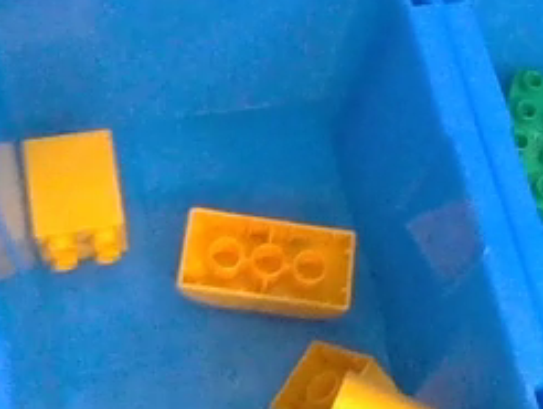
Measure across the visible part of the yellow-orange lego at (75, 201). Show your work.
Actual size ≈ 4.6 cm
Endpoints: (66, 136), (83, 259)
Size in pixels = sqrt((83 - 66)^2 + (259 - 136)^2) = 124 px
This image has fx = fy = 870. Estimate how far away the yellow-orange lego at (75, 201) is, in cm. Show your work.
Depth = focal length * actual size / size in pixels = 870 * 4.6 / 124 = 32.3 cm
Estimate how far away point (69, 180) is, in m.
0.314
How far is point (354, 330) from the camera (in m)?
0.345
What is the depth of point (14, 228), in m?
0.269
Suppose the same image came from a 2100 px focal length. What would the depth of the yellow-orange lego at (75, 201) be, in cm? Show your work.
Depth = focal length * actual size / size in pixels = 2100 * 4.6 / 124 = 77.9 cm
